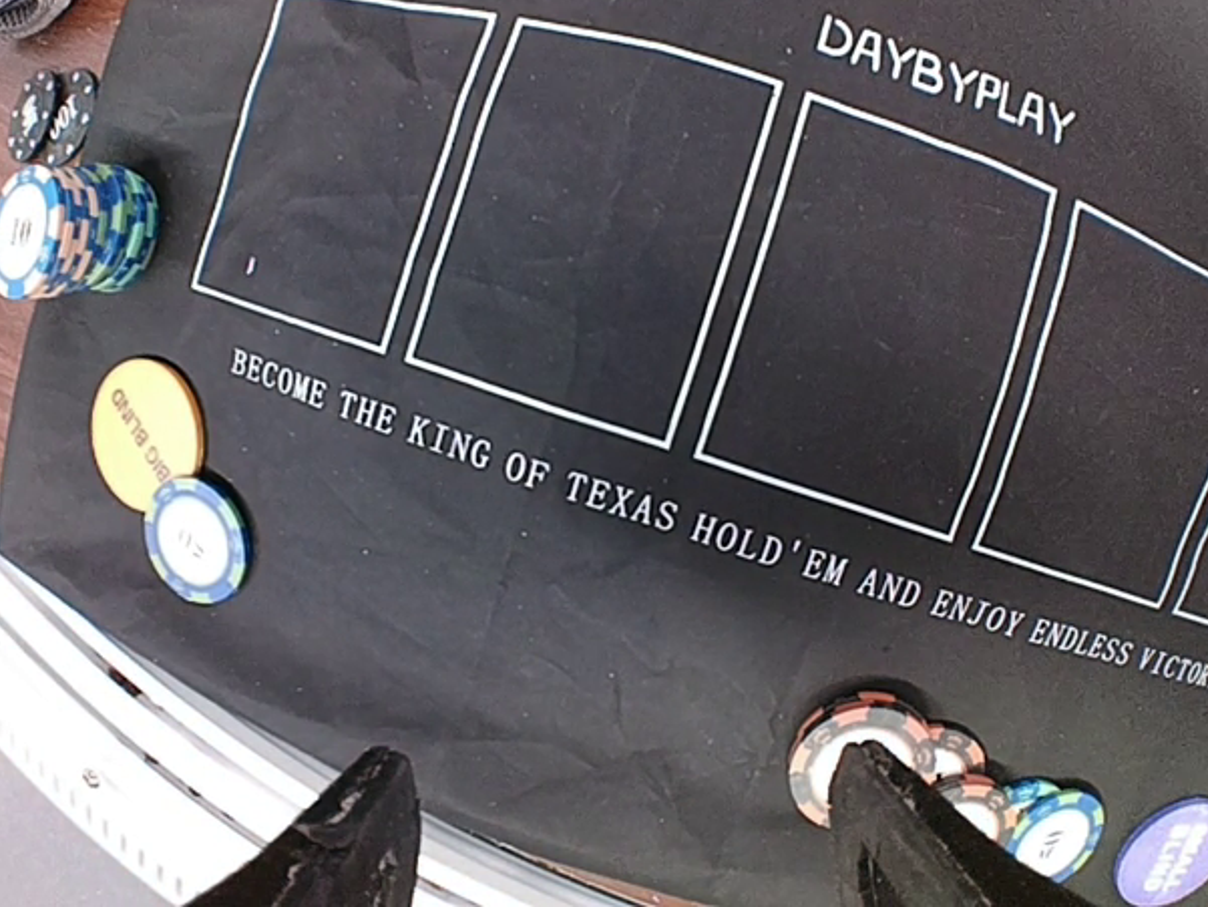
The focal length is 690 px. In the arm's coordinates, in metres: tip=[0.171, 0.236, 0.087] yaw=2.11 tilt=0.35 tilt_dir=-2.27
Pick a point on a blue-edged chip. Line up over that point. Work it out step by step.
Blue-edged chip: at (193, 529)
Going straight down, the gripper lands at: (657, 612)
Offset right in the image ~ -0.137 m
Offset up in the image ~ 0.018 m
Image right, in the arm's axes = (cos(yaw), sin(yaw)) = (cos(2.11), sin(2.11)) = (-0.513, 0.858)
Image up, in the arm's axes = (-sin(yaw), cos(yaw)) = (-0.858, -0.513)
Move = offset right * image right + offset up * image up = -0.137 * (-0.513, 0.858) + 0.018 * (-0.858, -0.513) = (0.055, -0.127) m
Goal = tip + move = (0.171, 0.236) + (0.055, -0.127) = (0.226, 0.109) m
Distance to move = sqrt(0.055**2 + (-0.127)**2) = 0.138 m
Lined up before the move (within 0.02 m)? 0.138 >= 0.02, so no
